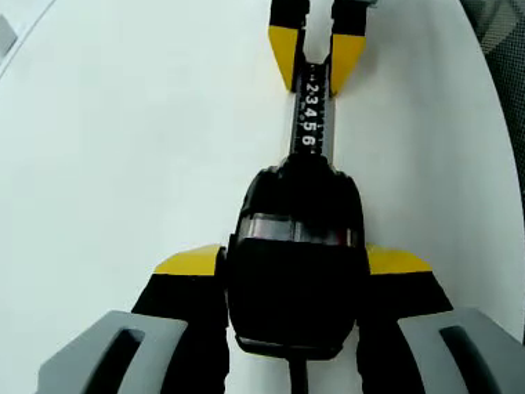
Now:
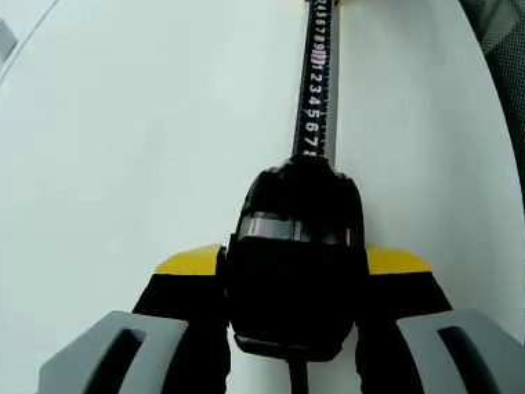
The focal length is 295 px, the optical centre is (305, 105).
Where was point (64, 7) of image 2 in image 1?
[63, 5]
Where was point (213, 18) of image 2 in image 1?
[213, 17]
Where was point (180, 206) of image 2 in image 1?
[180, 205]
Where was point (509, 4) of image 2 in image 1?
[509, 5]
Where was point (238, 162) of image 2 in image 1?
[235, 164]
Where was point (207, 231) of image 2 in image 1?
[207, 230]
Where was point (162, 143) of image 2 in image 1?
[162, 142]
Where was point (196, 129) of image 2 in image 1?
[196, 128]
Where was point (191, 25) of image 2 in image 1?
[191, 24]
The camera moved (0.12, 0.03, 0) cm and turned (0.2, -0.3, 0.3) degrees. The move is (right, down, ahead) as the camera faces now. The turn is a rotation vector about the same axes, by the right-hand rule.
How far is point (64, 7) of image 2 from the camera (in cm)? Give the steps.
Same point in image 1: (63, 5)
Lens distortion: too large to triangulate
Depth ≈ 31.9 cm
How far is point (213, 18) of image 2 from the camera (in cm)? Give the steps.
Same point in image 1: (213, 17)
Lens distortion: too large to triangulate
Depth ≈ 27.0 cm
